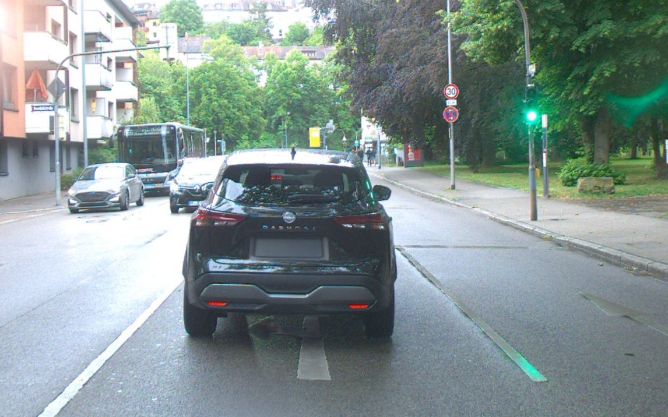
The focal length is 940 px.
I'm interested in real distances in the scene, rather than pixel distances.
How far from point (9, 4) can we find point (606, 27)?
2255cm

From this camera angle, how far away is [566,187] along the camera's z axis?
3208 cm

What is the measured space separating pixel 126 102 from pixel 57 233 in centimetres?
4908

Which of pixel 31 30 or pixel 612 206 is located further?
pixel 31 30

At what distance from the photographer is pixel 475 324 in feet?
29.1

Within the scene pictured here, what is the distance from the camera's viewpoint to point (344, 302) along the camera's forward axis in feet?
24.3

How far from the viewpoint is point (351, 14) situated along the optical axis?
200 feet

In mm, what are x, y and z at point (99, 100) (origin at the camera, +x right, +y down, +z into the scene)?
(-13413, -5874, 53415)

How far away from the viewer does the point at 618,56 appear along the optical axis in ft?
105

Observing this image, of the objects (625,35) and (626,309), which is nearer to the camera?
(626,309)

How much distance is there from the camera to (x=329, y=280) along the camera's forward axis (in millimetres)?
7376

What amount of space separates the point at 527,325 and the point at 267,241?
9.58ft

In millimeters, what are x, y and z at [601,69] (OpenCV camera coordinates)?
(9102, -4516, 31908)

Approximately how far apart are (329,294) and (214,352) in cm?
103

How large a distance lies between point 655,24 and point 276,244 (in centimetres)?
2629

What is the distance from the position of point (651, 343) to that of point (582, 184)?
21589 mm

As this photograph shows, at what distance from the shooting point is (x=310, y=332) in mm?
8249

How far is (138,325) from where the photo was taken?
341 inches

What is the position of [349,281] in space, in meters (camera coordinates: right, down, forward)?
(0.12, 0.54, 7.42)

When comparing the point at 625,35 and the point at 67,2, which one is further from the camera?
the point at 67,2

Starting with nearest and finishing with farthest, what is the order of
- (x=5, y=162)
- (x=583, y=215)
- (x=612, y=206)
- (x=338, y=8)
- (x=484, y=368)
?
(x=484, y=368) → (x=583, y=215) → (x=612, y=206) → (x=5, y=162) → (x=338, y=8)

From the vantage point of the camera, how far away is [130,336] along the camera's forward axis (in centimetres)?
813

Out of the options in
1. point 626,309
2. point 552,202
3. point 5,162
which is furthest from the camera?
point 5,162
